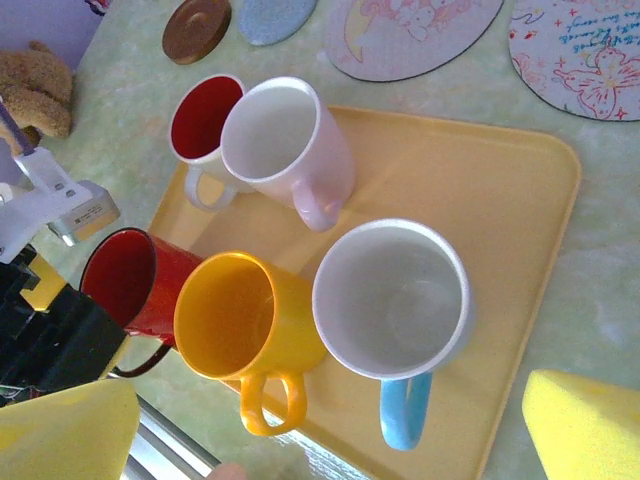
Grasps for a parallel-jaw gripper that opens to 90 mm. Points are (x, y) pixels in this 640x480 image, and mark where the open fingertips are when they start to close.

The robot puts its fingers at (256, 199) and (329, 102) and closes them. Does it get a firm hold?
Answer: Yes

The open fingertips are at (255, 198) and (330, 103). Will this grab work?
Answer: Yes

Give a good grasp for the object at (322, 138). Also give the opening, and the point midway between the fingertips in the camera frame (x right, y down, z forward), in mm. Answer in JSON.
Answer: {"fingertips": [[265, 205], [335, 105]], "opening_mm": 90, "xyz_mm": [-16, -63, 288]}

